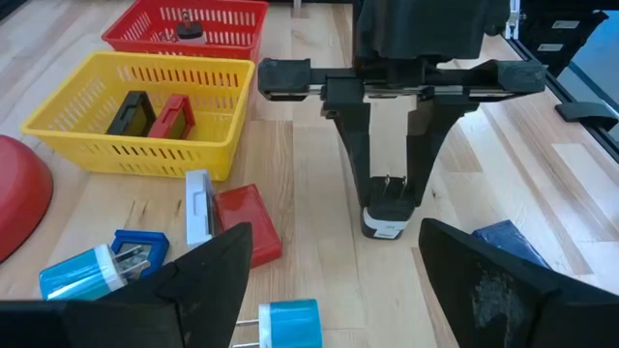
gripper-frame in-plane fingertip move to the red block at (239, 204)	Left: 6.5 cm; down: 4.5 cm
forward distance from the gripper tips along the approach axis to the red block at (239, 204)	11.9 cm
